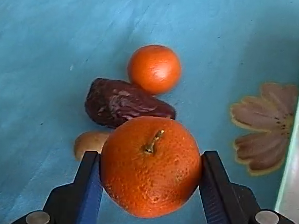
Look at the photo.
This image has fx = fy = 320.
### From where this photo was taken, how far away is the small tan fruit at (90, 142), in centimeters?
16.9

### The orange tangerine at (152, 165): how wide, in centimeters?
3.5

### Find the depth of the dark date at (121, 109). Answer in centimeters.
18.2

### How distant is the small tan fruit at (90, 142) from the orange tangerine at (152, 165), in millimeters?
76

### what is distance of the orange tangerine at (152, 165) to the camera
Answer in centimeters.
10.2

